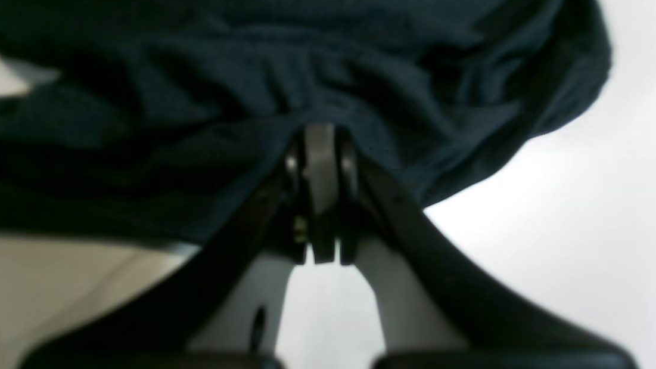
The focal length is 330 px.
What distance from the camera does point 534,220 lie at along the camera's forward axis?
0.20 meters

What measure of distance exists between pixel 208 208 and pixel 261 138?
0.120ft

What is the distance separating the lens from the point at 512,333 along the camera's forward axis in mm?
48

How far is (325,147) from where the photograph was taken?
0.305 ft

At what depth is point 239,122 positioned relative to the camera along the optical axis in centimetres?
14.2

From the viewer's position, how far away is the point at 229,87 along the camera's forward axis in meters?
0.14

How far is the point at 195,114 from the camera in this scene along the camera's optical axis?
0.14 metres

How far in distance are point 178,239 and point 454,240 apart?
0.14m

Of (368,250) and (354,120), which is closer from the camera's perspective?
(368,250)

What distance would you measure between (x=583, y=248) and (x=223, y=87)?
0.786ft

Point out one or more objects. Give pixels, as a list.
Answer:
- shirt [248, 78]

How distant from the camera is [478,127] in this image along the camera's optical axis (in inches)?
6.71

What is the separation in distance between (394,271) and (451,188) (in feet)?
0.38

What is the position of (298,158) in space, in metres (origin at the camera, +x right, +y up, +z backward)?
(-0.009, 0.007, -0.095)

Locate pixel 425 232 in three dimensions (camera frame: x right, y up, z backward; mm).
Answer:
(21, -10, -71)

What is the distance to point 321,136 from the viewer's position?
94mm

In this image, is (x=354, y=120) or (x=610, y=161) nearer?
(x=354, y=120)

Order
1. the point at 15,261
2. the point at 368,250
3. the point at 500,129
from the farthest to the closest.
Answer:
the point at 500,129, the point at 15,261, the point at 368,250
